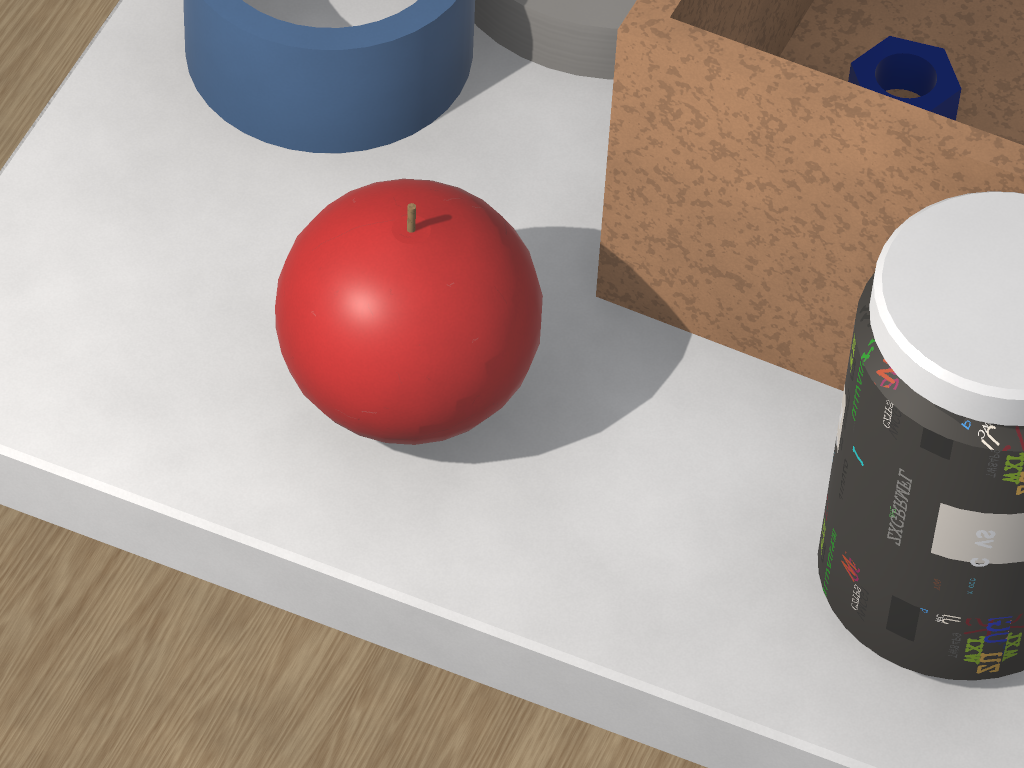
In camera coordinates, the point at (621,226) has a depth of 1228 millimetres.
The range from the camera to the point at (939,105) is 1290 millimetres.
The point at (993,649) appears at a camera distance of 1151 millimetres.
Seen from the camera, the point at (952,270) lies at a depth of 1093 millimetres.
